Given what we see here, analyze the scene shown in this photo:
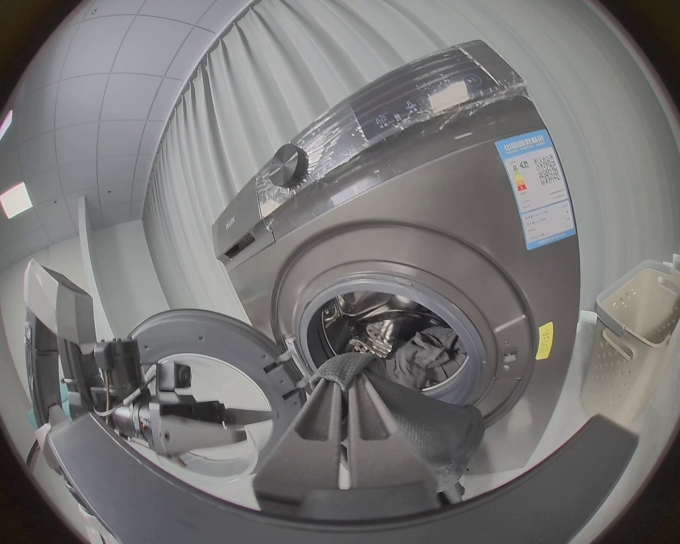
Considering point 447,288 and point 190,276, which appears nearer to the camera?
point 447,288

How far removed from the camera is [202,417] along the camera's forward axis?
13.1cm

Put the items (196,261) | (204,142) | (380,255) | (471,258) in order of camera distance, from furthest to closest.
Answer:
(196,261) > (204,142) > (380,255) > (471,258)

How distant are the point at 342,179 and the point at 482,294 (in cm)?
21.2

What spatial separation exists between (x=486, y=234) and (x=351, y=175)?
0.519ft

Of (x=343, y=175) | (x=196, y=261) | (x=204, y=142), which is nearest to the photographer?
(x=343, y=175)

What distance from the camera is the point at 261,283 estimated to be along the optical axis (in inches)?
13.50

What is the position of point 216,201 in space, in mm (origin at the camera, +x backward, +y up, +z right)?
(-1103, 495, -881)

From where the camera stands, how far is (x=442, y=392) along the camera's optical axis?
0.30 m

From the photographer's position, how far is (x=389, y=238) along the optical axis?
0.21 metres

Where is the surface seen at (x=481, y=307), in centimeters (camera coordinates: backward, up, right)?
(-18.6, -4.3, 16.7)

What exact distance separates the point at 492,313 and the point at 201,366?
48.7cm

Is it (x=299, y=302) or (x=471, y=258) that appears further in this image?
(x=299, y=302)

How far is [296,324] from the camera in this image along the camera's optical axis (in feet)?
1.14

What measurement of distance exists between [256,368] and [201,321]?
142mm

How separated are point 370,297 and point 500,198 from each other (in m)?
0.49

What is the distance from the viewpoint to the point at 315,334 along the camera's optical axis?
370mm

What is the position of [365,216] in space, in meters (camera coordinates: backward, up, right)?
(-0.208, 0.064, 0.028)

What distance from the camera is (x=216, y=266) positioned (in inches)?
51.85

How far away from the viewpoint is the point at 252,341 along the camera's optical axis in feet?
1.07

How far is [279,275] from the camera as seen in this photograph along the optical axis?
0.31 metres

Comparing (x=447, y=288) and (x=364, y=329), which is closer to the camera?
(x=447, y=288)

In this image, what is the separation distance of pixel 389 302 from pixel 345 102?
511 millimetres
